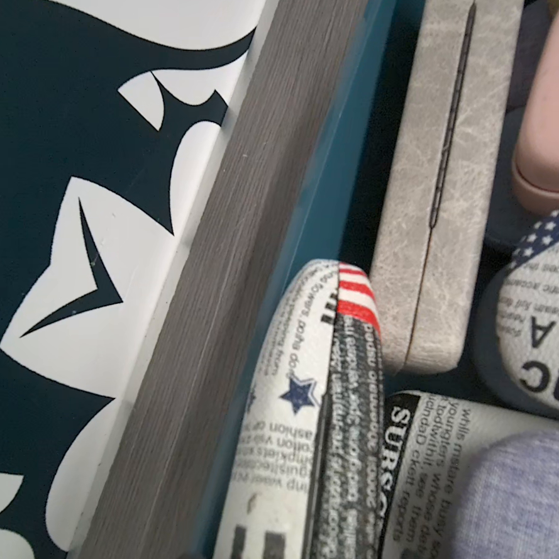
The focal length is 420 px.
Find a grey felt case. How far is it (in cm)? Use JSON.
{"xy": [432, 226], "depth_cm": 13.4}
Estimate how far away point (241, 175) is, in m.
0.296
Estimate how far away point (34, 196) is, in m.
0.239
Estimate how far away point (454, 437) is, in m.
0.143
